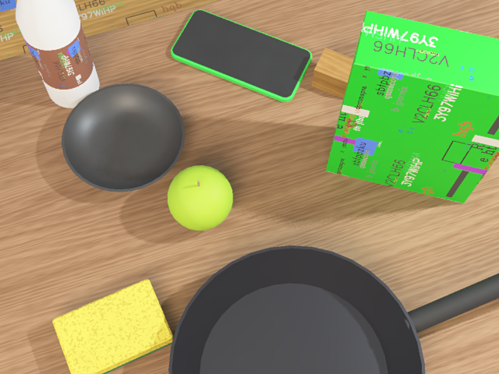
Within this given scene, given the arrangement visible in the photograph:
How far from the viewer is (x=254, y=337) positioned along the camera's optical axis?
2.410 feet

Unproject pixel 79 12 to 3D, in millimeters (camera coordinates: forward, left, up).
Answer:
(1777, 412, 424)

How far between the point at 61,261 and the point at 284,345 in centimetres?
24.9

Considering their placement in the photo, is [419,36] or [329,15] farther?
[329,15]

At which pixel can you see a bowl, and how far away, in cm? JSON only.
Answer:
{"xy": [123, 137], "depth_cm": 82.5}

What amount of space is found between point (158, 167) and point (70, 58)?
0.149 metres

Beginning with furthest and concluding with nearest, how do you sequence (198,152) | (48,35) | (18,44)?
(18,44) → (198,152) → (48,35)

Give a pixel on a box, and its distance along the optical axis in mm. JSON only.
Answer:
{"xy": [419, 108], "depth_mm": 658}

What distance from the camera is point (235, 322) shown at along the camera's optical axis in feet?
2.429

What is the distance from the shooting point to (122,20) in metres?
1.770

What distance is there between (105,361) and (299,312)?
198 mm

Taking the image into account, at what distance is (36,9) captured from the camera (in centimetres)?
69.6

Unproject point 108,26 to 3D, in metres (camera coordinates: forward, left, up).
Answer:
(1.763, 0.339, 0.388)

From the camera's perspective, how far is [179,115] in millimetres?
812

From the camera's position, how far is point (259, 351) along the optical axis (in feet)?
2.393

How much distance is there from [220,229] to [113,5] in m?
1.155

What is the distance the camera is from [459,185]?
30.20 inches

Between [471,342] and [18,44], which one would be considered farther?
[18,44]

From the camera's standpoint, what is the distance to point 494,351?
0.737 metres
